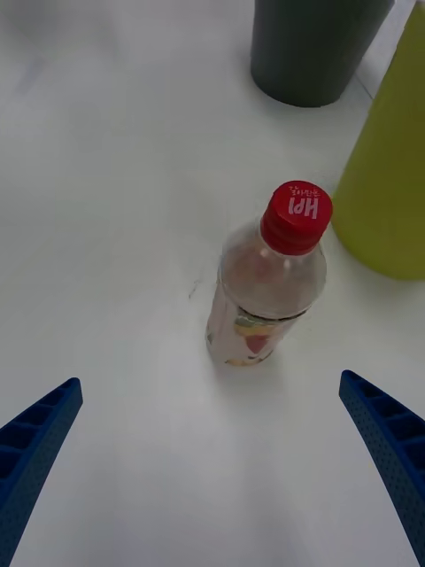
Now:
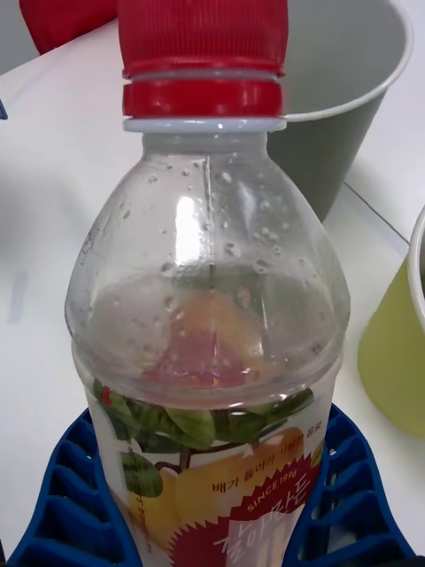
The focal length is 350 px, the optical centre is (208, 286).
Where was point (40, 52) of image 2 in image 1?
out of view
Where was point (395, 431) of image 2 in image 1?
[348, 258]
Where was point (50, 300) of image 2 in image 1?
[62, 84]
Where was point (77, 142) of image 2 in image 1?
out of view
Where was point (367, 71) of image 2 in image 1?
out of view
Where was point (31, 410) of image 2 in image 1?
[14, 153]
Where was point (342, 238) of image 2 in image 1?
[343, 119]
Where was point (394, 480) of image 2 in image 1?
[336, 291]
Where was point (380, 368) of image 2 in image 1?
[354, 171]
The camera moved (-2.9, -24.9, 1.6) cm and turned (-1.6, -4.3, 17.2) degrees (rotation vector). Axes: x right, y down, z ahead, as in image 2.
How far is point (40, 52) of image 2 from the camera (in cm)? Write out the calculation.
Same point in image 1: out of view, so can't triangulate
Depth ≈ 77.0 cm
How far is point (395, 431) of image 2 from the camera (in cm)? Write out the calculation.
Same point in image 1: (348, 258)
Lens distortion: small
Corrected for the turn = (348, 258) rotated by (1.6, 4.3, -17.2) degrees = (363, 202)
Parallax in y = 202 - 431 = -229 px
Pixels from centre = 202 - 286 = -84 px
Depth = (focal length × move down - pixels from centre × move ahead) / parallax = (350 × (-24.9) - (-84) × 1.6) / (-229) = (-8715 - (-134.4)) / (-229) = -8580.6 / (-229) = 37.5 cm
